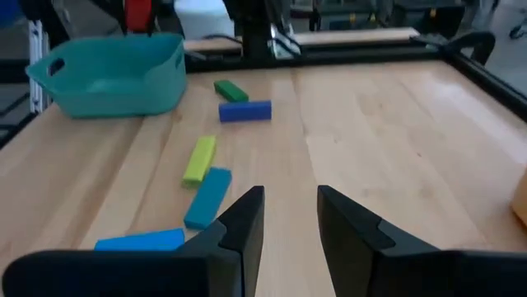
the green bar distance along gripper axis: 34.3 cm
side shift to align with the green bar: Left: 6.6 cm
